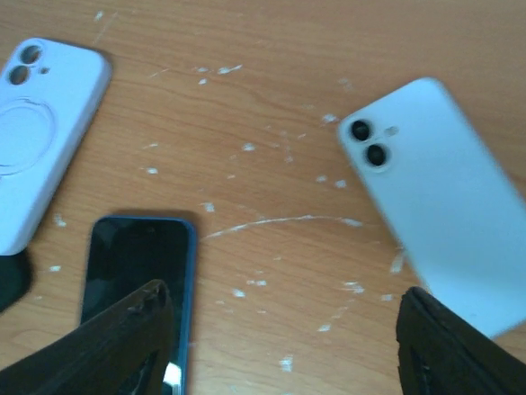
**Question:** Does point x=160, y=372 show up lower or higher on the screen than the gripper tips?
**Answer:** lower

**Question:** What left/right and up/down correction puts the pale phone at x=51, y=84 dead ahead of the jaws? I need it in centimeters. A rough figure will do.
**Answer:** 17 centimeters left, 2 centimeters up

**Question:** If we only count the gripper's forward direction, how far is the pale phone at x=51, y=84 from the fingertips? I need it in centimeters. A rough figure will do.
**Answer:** 18 centimeters

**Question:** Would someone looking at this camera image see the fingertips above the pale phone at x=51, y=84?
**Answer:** no

